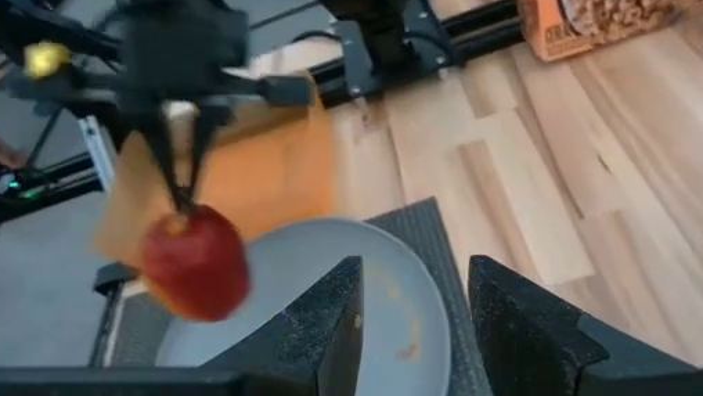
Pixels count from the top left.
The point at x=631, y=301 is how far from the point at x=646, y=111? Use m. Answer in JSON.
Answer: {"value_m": 0.198}
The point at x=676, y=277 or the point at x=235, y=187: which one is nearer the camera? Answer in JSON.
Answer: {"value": "point at x=676, y=277"}
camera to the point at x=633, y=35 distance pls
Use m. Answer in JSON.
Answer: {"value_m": 0.467}
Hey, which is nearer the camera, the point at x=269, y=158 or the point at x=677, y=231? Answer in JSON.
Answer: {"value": "point at x=677, y=231"}
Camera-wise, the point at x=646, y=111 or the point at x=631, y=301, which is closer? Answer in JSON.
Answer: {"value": "point at x=631, y=301"}
